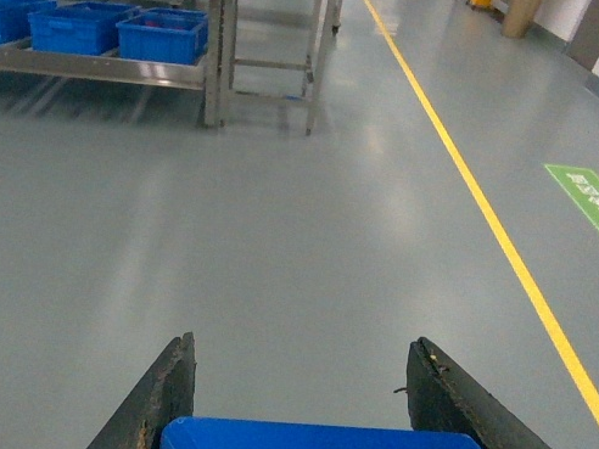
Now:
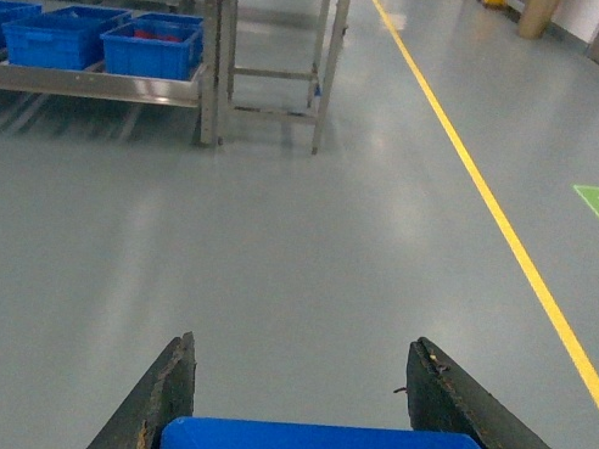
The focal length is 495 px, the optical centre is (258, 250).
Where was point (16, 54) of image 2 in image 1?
[40, 41]
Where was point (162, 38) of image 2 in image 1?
[171, 27]
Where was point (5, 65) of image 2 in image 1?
[30, 51]
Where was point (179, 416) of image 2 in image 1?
on the gripper
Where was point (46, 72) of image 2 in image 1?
[66, 57]
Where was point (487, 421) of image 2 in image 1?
on the gripper
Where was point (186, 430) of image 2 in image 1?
on the gripper
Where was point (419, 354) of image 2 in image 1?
on the gripper
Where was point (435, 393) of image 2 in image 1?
on the gripper
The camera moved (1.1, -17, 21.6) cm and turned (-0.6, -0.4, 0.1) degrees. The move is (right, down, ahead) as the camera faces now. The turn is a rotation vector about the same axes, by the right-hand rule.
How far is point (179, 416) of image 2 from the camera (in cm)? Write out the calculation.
Match in image 1: it moves with the camera, so can't triangulate
Estimated depth ≈ 7.1 cm
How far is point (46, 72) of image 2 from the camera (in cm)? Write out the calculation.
Match in image 1: (66, 57)
Lens distortion: small
Corrected for the turn = (66, 57) rotated by (0.6, 0.4, -0.1) degrees = (69, 52)
Disparity in x = 69 − 46 = 23 px
Pixels from centre = 69 − 258 = -189 px
Depth = (focal length × move right − pixels from centre × move ahead) / disparity = (495 × 1.1 − (-189) × 21.6) / 23 = (544.5 − (-4082.4)) / 23 = 4626.9 / 23 = 201.2 cm
